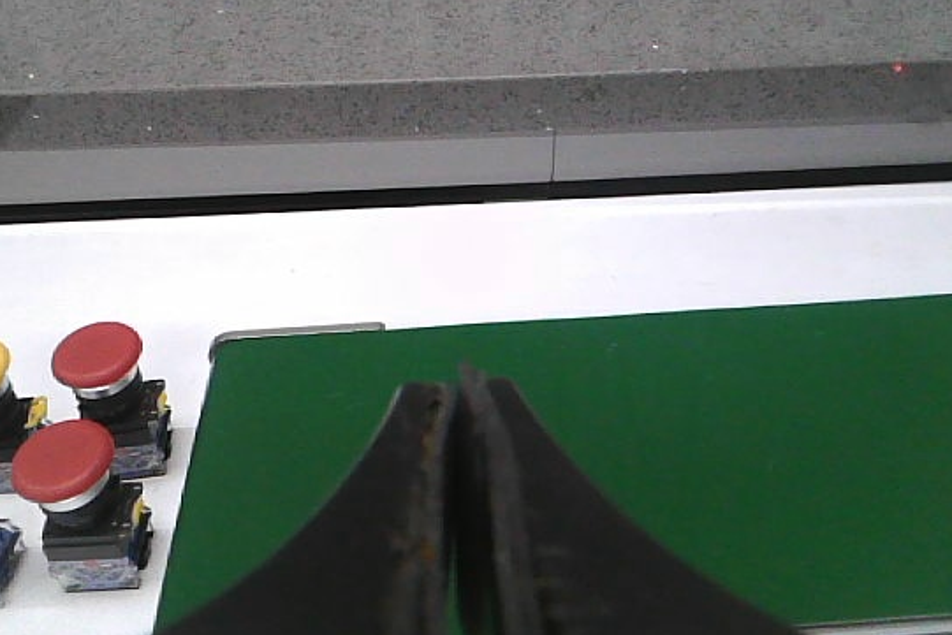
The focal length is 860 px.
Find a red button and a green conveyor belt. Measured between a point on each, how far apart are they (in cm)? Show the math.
Red button: pixel (99, 352), depth ≈ 38.3 cm
Green conveyor belt: pixel (813, 452), depth ≈ 33.9 cm
Offset in the image plane ≈ 29.8 cm
Depth offset = 38.3 - 33.9 = 4.4 cm
Straight-line distance = √(offset in the image plane² + depth offset²) = √(29.8² + 4.4²) = 30.1 cm
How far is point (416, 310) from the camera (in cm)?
50.7
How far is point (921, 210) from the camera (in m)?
0.567
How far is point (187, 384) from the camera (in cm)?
46.7
